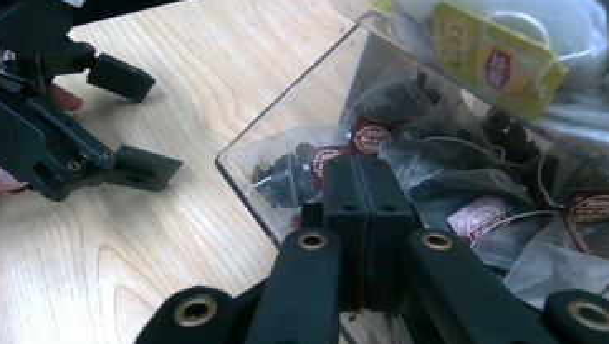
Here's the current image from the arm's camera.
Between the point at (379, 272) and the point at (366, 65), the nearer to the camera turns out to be the point at (379, 272).
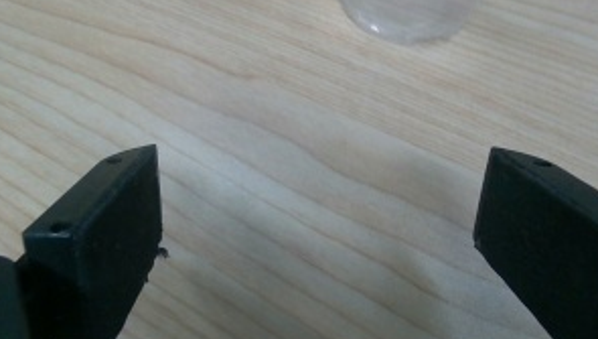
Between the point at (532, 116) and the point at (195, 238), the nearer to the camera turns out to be the point at (195, 238).
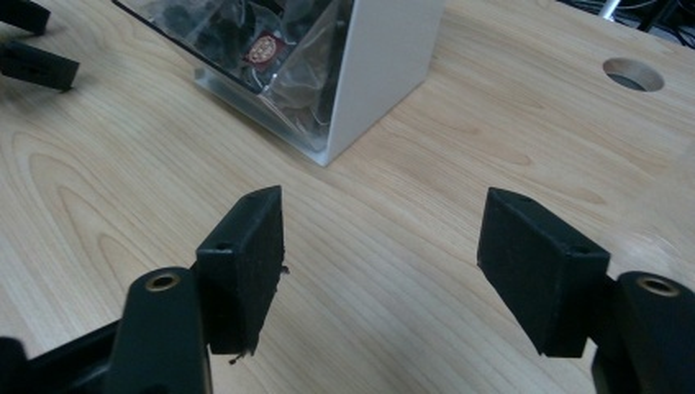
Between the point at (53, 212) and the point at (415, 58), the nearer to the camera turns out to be the point at (53, 212).
